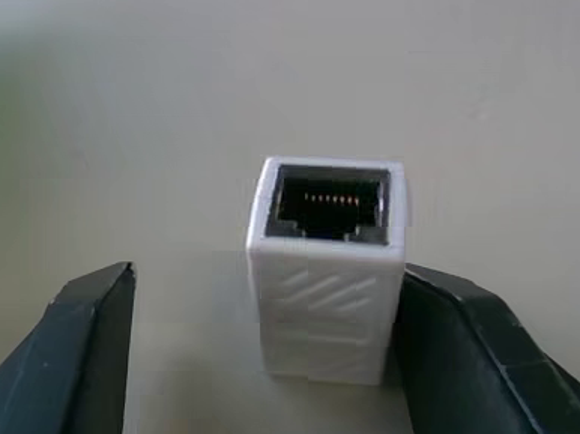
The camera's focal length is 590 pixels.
I'm curious how wide the white coupler is.
[1] 2.1 centimetres
[2] 3.5 centimetres
-> [1]
distance from camera to the white coupler?
[1] 8.0 centimetres
[2] 1.8 centimetres
[3] 3.8 centimetres
[4] 0.9 centimetres
-> [1]
What's the span of the white coupler along its longest direction?
[1] 6.4 centimetres
[2] 11.3 centimetres
[3] 3.6 centimetres
-> [3]
